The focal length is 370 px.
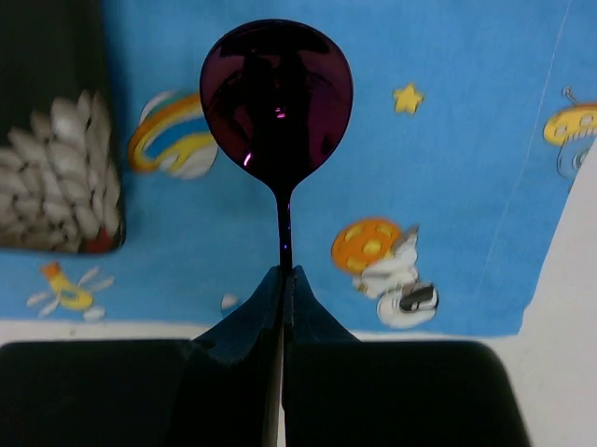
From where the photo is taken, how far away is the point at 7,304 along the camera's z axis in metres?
0.223

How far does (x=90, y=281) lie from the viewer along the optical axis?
0.689 feet

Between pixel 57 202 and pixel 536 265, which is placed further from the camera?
pixel 536 265

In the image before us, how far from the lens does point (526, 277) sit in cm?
19.9

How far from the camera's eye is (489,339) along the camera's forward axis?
222 mm

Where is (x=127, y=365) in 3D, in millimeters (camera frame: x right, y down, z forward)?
(-15, 12, 32)

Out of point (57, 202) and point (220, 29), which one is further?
point (57, 202)

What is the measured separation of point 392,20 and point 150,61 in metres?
0.098

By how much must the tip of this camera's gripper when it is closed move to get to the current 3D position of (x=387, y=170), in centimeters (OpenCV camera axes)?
(4.5, -4.5, 2.1)

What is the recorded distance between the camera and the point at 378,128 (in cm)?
16.1

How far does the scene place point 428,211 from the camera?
180mm

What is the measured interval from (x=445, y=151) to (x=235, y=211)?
10.2 cm

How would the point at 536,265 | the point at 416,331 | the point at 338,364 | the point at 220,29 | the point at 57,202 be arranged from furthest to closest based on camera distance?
the point at 416,331, the point at 536,265, the point at 57,202, the point at 220,29, the point at 338,364

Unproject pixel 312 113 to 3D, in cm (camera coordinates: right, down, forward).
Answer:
(0.4, -3.4, 10.9)

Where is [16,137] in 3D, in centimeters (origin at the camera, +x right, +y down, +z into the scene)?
(-12.6, -4.0, 16.2)

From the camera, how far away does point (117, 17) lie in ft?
0.470

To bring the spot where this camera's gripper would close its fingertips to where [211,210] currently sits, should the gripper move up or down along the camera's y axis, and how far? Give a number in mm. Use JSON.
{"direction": "up", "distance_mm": 27}

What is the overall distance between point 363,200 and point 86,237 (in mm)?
130

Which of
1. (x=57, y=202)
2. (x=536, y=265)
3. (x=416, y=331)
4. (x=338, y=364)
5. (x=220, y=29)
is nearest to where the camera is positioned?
(x=338, y=364)

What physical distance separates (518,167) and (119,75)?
18.0 cm

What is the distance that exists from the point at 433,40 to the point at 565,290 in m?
0.157

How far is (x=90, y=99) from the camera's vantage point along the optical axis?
5.67 inches

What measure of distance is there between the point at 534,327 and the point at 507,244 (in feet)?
0.220

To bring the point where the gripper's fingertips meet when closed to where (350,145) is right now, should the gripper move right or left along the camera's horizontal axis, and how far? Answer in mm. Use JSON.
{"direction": "right", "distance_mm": 28}

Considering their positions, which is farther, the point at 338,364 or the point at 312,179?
the point at 312,179

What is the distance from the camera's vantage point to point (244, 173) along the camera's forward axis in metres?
0.173

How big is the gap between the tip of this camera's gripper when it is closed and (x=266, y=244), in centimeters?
4.5
